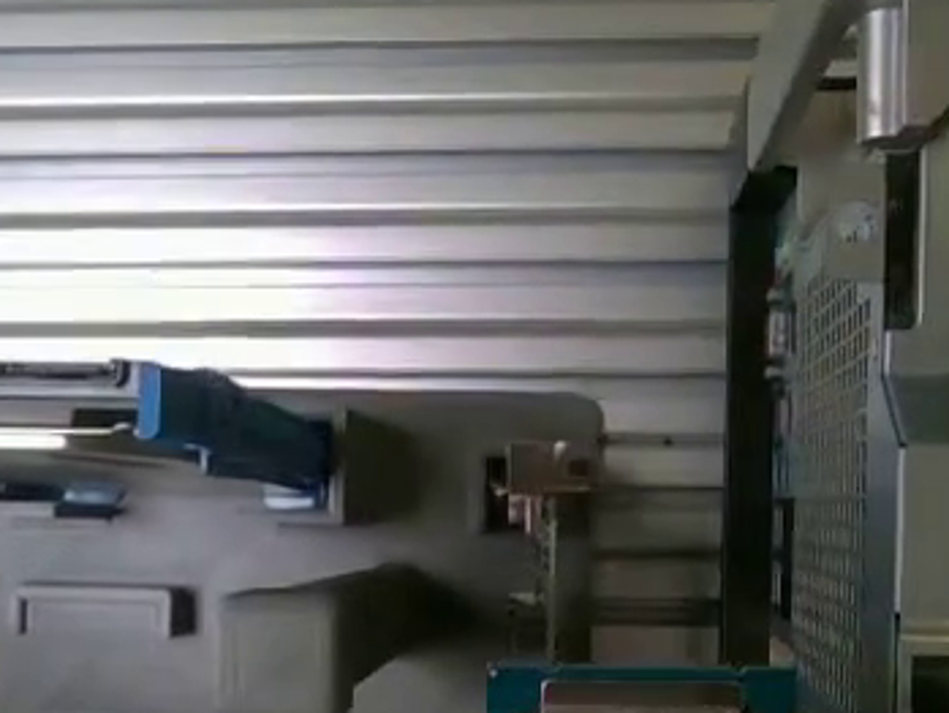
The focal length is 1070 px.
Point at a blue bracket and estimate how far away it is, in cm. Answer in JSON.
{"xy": [199, 412], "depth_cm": 22.9}
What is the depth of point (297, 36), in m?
0.385
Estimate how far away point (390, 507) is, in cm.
37.2
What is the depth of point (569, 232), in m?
0.378
